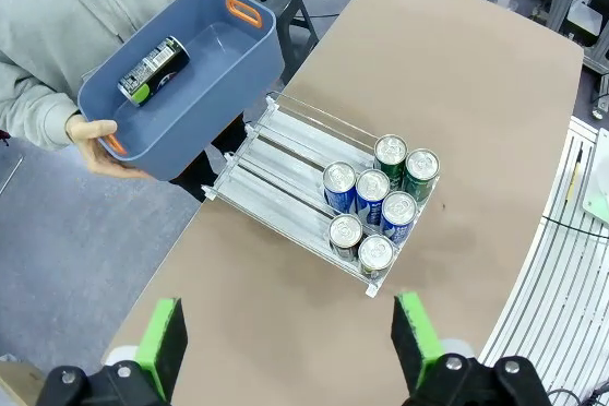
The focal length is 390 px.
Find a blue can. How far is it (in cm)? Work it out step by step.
Position in the image: (398, 216)
Opposite edges: (382, 217), (414, 219)
Span in pixels = sqrt((414 - 382)^2 + (219 - 217)^2) = 32 px
Physical span ≈ 4.7 cm
Distance = focal length * physical span / span in pixels = 390 * 4.7 / 32 = 57.3 cm
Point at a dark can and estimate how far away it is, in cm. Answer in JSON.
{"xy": [422, 162], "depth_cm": 57.3}
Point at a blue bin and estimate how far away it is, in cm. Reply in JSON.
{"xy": [226, 31], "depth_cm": 64.6}
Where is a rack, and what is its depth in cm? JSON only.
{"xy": [270, 180], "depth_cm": 75.6}
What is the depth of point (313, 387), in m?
0.607
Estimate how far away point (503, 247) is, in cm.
63.4
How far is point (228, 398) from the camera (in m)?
0.622
